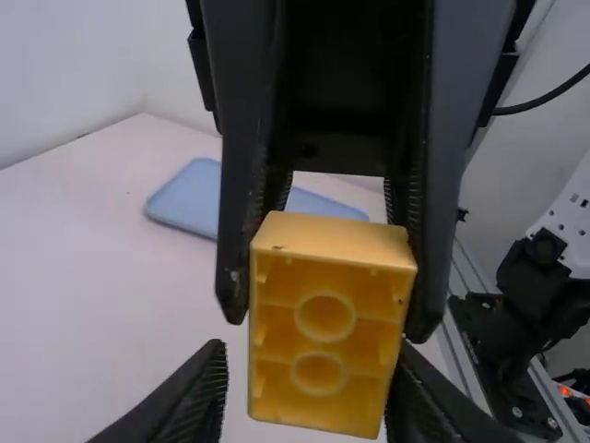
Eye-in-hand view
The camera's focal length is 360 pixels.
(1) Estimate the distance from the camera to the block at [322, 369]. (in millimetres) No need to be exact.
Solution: Depth: 81 millimeters.
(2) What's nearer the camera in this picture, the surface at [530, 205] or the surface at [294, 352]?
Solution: The closer one is the surface at [294, 352].
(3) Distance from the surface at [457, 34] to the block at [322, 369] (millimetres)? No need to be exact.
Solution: Around 79 millimeters.
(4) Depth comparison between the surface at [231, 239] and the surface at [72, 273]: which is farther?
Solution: That would be the surface at [72, 273].
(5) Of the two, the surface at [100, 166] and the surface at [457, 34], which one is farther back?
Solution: My answer is the surface at [100, 166].
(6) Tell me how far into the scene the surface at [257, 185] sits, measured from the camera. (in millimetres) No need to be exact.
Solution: Somewhere near 76 millimeters.
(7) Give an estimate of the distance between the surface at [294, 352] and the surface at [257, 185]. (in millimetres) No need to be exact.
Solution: It comes to 37 millimeters.
